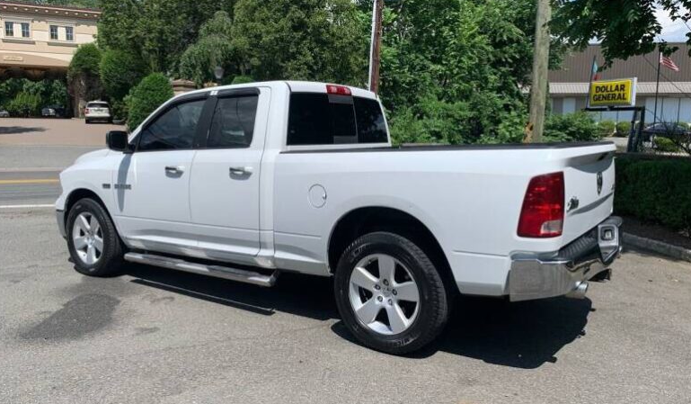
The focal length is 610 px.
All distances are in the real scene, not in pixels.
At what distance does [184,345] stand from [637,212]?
24.0 feet

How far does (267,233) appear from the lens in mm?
4887

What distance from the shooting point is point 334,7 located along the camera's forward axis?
22.4 meters

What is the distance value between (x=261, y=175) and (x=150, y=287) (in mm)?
2037

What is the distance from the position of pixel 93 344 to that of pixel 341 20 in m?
19.9

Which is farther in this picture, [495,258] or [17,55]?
[17,55]

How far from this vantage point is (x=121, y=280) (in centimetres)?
630

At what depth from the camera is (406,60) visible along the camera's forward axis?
21.1m

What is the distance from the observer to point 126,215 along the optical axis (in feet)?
19.4

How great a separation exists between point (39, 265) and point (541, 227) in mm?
5652

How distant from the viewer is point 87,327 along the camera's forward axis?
16.1 feet

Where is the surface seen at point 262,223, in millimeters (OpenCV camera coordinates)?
(-663, 173, 4891)

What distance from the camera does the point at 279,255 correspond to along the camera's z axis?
16.0 ft

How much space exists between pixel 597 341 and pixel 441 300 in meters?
1.49

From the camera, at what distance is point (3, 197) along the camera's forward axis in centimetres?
1259

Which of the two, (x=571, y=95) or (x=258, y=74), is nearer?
(x=258, y=74)

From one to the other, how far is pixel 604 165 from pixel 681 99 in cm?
5790

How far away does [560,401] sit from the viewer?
367 cm

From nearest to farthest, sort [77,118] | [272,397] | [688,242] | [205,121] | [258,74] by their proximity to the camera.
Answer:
[272,397]
[205,121]
[688,242]
[258,74]
[77,118]

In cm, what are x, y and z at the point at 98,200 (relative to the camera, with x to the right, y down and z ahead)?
(-254, -2, 628)

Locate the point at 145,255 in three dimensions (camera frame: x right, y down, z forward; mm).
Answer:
(-1903, 512, 5794)

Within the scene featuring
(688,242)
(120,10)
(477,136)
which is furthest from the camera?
(120,10)
